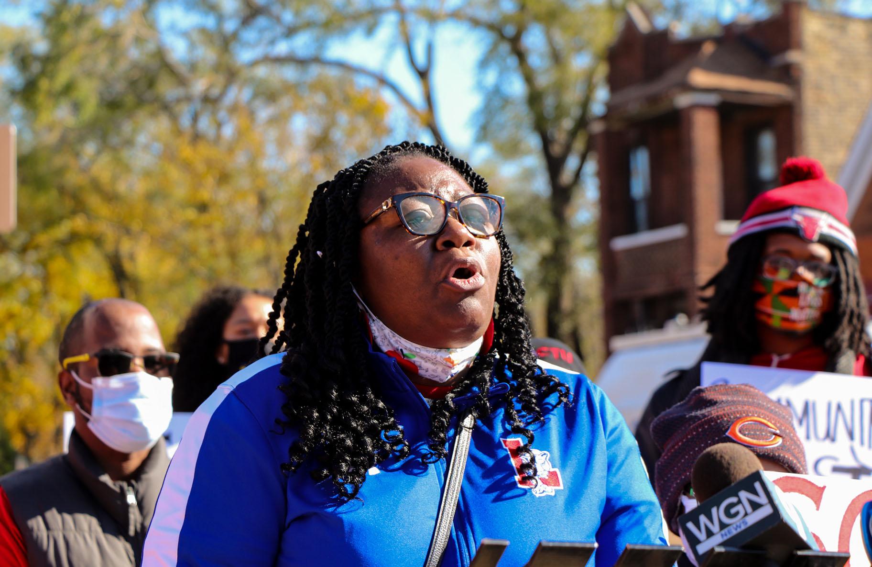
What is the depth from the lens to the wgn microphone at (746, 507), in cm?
196.9
